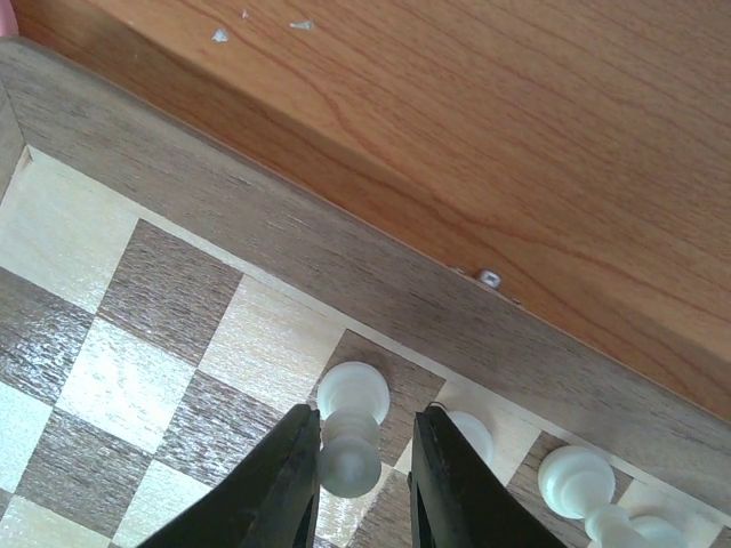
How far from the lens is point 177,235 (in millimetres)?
116

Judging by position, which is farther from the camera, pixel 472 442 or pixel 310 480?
pixel 472 442

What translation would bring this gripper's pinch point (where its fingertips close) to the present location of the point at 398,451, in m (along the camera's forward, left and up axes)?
(0.029, -0.008, -0.016)

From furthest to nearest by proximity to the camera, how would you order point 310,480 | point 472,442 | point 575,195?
point 575,195 > point 472,442 > point 310,480

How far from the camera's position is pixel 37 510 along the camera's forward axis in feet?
0.420

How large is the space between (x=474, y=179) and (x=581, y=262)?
4.3 cm

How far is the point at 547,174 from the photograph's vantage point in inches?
5.38

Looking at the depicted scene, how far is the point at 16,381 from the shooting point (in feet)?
0.401

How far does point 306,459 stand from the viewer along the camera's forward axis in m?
0.079

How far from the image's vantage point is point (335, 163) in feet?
0.449

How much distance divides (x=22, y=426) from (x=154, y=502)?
43mm

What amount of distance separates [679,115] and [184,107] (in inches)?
5.89

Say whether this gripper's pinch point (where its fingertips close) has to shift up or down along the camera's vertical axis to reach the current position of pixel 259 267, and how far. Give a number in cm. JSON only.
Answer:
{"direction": "up", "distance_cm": 3.5}

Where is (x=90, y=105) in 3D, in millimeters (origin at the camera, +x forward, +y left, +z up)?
(111, 69, 42)

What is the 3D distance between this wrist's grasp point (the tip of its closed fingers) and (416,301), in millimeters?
37

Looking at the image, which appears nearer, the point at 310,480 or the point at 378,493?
the point at 310,480

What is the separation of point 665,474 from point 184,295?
142 millimetres

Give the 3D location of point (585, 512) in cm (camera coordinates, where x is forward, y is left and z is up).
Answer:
(11.1, -5.5, -6.0)

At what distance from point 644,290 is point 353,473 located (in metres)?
0.114

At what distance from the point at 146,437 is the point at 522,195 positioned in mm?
131

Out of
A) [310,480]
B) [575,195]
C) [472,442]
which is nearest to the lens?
[310,480]

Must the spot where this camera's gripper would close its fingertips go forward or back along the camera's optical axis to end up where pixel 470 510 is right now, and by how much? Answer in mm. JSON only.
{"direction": "back", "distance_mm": 39}

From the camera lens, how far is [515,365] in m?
0.121

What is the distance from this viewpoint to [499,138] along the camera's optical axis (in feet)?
0.444

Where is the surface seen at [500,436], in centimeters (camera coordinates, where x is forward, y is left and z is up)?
(12.4, -3.7, -4.5)

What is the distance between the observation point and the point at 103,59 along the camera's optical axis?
0.133 m

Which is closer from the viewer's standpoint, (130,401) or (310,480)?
(310,480)
